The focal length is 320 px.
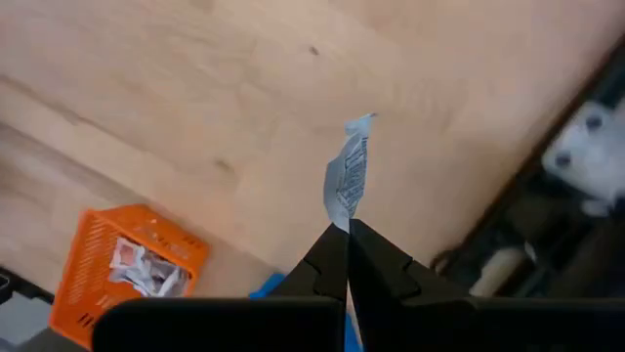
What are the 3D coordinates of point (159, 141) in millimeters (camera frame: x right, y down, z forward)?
(-150, -36, 308)

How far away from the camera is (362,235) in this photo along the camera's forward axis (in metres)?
0.09

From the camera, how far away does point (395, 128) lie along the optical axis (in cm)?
26.0

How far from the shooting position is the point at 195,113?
292 millimetres

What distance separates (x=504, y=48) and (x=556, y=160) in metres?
0.09

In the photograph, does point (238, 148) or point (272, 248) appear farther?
point (272, 248)

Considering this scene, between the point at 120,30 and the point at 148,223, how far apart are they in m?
0.18

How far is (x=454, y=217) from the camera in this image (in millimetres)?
269

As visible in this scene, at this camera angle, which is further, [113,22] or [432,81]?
[113,22]

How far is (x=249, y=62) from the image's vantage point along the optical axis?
0.27 m

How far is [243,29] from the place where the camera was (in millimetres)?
263

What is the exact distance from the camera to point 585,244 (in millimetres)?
201

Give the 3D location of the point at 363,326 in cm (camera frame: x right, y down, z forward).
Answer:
(1.3, 3.8, 8.2)

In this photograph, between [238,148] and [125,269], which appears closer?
[238,148]

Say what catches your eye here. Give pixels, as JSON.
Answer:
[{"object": "thin white-and-blue sachet", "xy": [351, 174]}]

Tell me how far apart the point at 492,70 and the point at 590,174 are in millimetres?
99

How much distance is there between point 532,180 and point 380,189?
113mm

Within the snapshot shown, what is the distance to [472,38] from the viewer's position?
23.2cm
